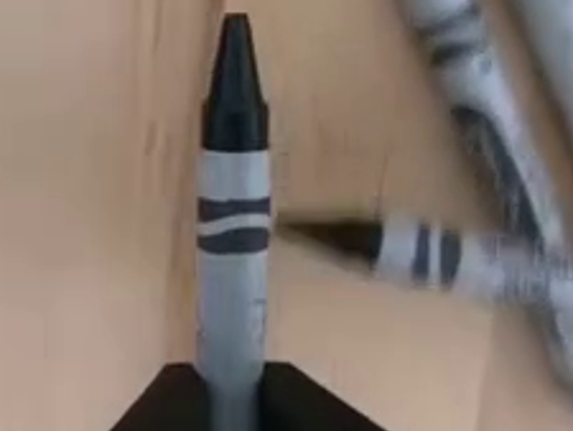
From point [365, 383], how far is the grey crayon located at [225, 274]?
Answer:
Straight line: 54 millimeters.
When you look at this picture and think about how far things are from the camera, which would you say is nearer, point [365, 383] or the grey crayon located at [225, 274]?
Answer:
The grey crayon located at [225, 274] is closest.
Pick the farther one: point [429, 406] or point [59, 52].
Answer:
Point [429, 406], by depth.
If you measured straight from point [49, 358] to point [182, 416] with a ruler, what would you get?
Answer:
Somewhere around 55 millimeters.
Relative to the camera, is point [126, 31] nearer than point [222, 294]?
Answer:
No.
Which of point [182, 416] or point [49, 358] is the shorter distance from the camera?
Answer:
point [182, 416]
